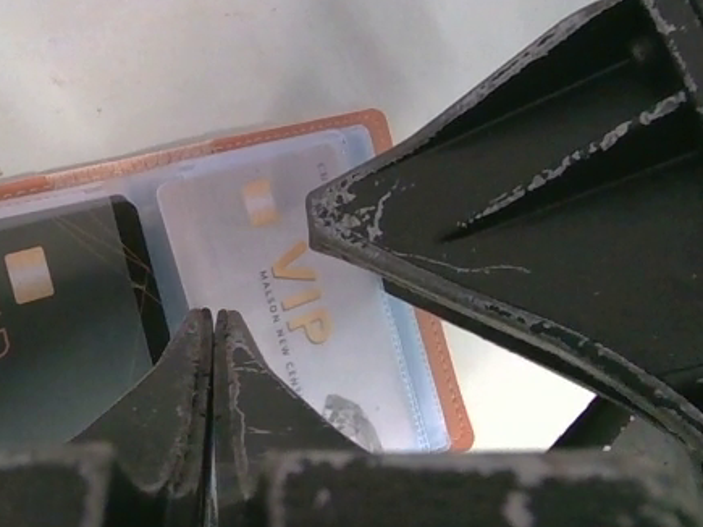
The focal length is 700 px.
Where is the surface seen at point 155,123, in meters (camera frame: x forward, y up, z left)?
(0.170, 0.036, 0.050)

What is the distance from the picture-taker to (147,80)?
169 millimetres

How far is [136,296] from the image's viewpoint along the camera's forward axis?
155 millimetres

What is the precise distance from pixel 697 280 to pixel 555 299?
0.021 m

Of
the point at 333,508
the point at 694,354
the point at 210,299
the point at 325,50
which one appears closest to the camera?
the point at 333,508

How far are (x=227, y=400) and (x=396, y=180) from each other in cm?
7.3

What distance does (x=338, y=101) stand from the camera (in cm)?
20.3

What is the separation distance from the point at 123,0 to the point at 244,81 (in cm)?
3.8

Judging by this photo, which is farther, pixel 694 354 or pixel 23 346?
pixel 23 346

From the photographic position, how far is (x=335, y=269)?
0.186 metres

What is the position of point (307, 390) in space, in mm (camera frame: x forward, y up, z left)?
(179, -32, 12)

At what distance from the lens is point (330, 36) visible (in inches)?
7.98

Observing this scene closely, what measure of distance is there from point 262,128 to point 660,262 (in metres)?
0.105

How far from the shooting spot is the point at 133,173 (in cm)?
15.9

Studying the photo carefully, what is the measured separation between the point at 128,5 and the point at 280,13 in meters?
0.045

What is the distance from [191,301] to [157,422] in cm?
8.1

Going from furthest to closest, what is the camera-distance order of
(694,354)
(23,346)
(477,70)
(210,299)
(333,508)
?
1. (477,70)
2. (210,299)
3. (23,346)
4. (694,354)
5. (333,508)

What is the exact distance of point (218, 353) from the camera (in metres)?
0.114

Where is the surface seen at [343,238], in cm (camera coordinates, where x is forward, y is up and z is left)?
(15.4, 0.6, 0.2)

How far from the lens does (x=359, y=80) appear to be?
20.8 centimetres

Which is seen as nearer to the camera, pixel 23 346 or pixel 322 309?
pixel 23 346

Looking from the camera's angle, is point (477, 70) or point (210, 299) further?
point (477, 70)

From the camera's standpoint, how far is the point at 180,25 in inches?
6.89
